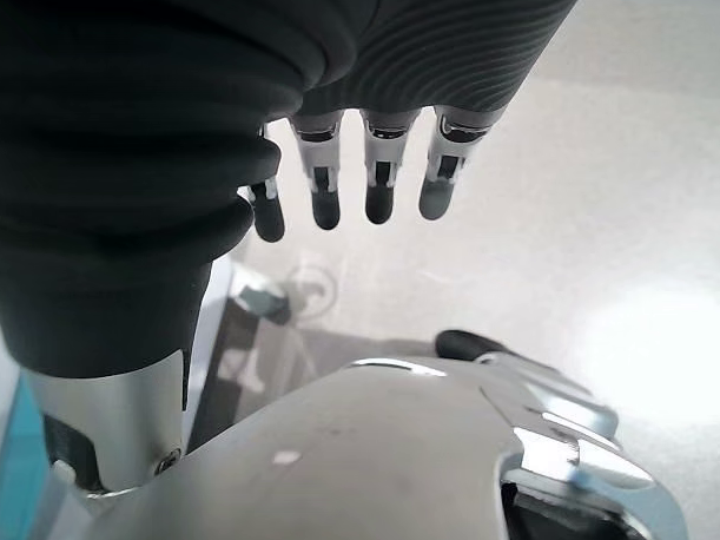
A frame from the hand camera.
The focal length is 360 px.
shallower of the spot at pixel (509,166) and the spot at pixel (41,479)	The spot at pixel (41,479)
farther from lens, the spot at pixel (407,229) or the spot at pixel (534,324)	The spot at pixel (407,229)
distance the spot at pixel (665,331) to the spot at pixel (638,199)	18 centimetres
Euclidean distance the spot at pixel (407,229) to the spot at pixel (704,280)	41 centimetres
the spot at pixel (638,199) depth	51 centimetres
camera depth of the spot at pixel (665,331)	49 centimetres
